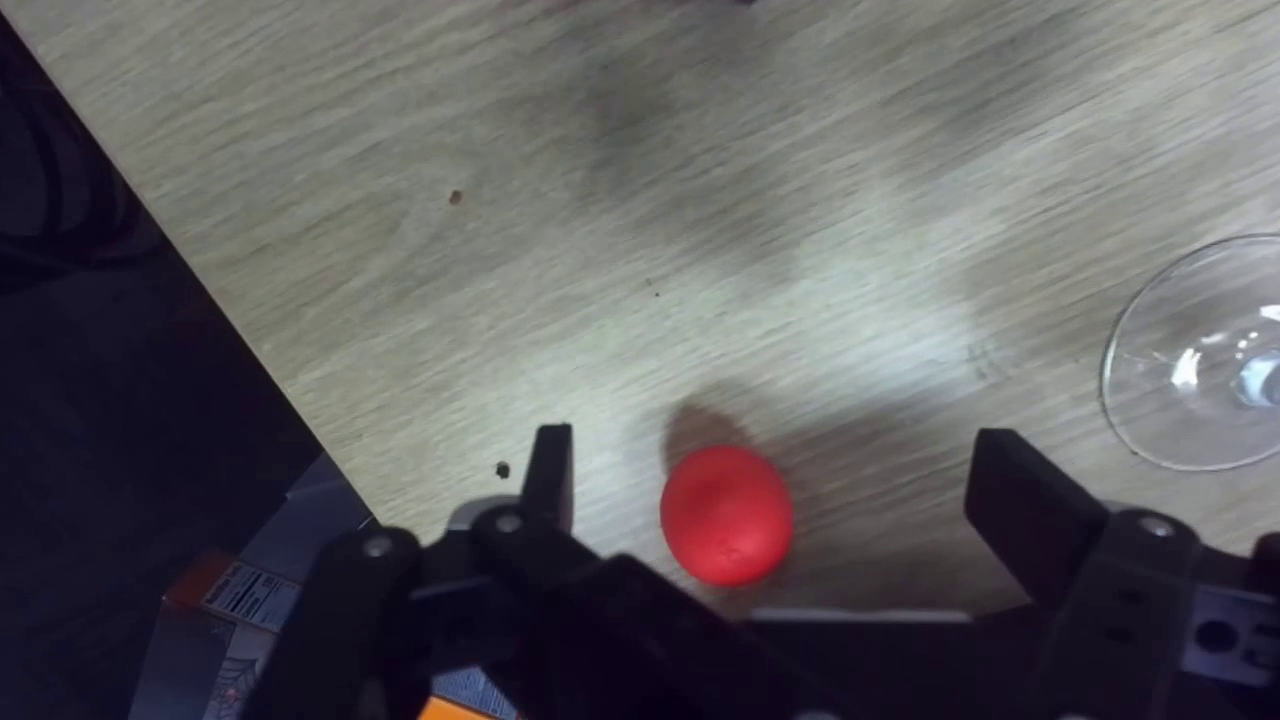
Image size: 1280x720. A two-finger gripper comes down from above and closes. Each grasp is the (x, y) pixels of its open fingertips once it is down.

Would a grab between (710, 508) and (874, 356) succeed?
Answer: No

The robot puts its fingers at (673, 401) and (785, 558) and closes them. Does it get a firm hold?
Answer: Yes

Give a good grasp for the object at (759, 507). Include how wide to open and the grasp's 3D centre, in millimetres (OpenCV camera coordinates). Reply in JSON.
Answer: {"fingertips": [[627, 504], [816, 473]], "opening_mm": 60, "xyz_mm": [26, 39, 231]}

